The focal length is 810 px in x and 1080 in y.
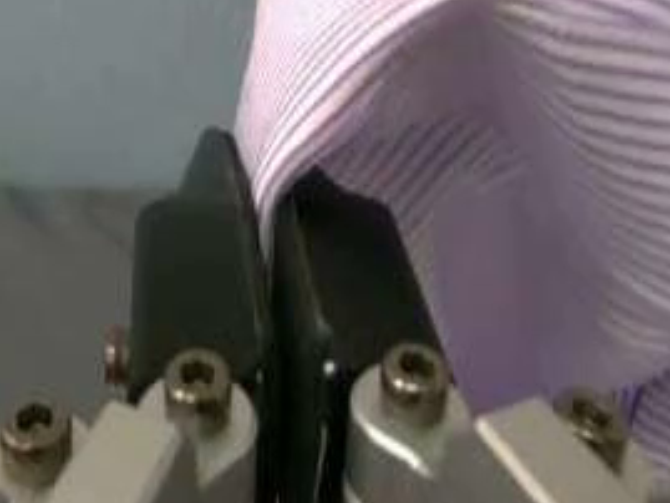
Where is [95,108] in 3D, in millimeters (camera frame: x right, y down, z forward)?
(-147, -66, 481)

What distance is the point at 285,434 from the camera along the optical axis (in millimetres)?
110

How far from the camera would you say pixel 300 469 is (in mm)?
106

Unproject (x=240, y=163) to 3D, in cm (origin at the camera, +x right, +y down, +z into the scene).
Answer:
(-1.6, -1.1, 13.3)

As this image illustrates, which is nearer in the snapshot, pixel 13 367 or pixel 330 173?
pixel 330 173

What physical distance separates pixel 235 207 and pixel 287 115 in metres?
0.013

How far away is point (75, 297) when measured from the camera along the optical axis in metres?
0.430

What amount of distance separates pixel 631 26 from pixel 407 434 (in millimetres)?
55

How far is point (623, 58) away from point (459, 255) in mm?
37

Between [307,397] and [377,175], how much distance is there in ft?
0.127

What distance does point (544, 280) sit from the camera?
0.148 metres

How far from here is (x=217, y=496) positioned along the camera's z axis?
90mm

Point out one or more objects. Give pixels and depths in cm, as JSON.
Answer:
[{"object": "shirt", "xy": [623, 207], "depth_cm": 13.2}]

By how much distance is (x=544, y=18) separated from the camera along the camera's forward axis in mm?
116

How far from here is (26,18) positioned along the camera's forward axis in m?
0.455

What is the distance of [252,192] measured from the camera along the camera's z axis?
0.126 meters

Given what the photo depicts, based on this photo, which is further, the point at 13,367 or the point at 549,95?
the point at 13,367
